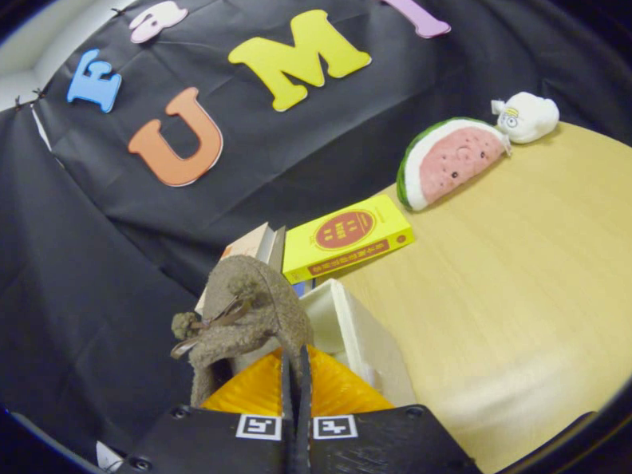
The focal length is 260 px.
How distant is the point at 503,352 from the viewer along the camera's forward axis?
0.683ft

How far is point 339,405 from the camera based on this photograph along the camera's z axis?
3.34 inches

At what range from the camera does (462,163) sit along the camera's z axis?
0.454 metres

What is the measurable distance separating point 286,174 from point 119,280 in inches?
29.48

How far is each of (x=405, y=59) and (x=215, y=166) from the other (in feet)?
2.439

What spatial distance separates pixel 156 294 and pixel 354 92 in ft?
3.501

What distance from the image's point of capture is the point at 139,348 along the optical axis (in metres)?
0.665

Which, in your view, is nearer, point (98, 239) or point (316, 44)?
point (316, 44)

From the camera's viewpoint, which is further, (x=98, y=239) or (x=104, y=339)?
(x=98, y=239)

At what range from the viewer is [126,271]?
758 millimetres

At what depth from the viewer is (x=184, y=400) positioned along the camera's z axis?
2.249 ft

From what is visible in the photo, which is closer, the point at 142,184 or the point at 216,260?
the point at 142,184

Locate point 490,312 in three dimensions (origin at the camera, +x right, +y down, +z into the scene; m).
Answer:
(0.229, 0.114, 0.265)

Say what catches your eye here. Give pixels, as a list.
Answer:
- small white plush toy (526, 117)
- pale wooden table (529, 286)
- fuzzy brown shoe (242, 316)

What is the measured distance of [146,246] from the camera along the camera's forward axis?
33.86 inches

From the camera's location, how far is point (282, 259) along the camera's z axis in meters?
0.573

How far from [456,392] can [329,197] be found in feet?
2.380

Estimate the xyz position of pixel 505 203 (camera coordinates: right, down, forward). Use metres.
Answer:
(0.361, -0.071, 0.385)
